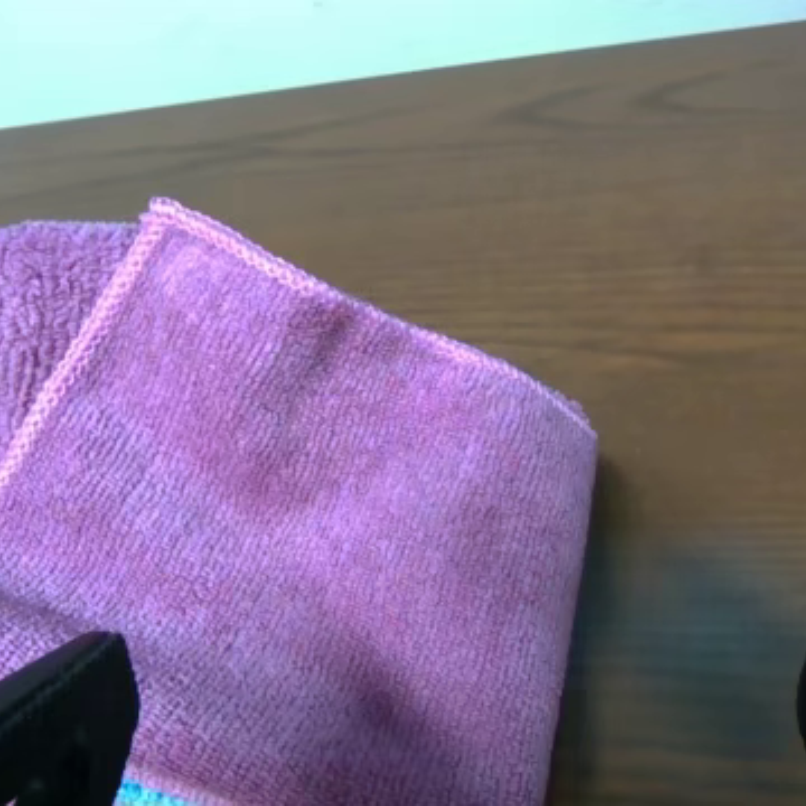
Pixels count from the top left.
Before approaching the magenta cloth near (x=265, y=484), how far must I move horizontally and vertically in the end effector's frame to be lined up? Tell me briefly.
Move the gripper 4 cm left and 2 cm down.
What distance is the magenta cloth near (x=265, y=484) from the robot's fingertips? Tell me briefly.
9 cm away.
